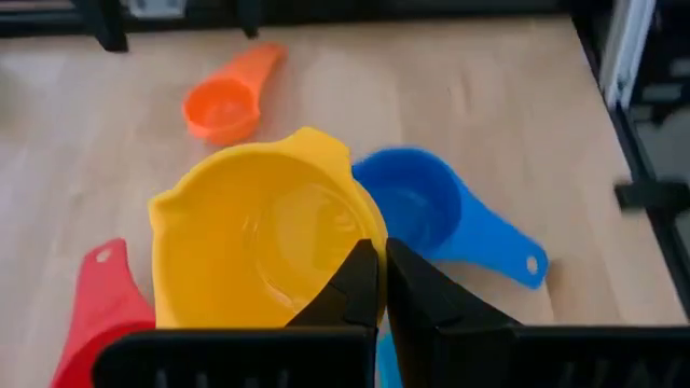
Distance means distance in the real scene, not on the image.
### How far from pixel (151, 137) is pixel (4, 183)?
4.9 inches

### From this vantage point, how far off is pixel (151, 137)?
12.1 inches

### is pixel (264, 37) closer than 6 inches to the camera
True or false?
false

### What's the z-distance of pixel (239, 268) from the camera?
5.2 inches

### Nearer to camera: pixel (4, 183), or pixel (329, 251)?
pixel (329, 251)

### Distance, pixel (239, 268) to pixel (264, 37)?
11.6 inches

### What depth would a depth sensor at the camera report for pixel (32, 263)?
10.4 inches

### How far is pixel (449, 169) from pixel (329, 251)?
5.0 inches

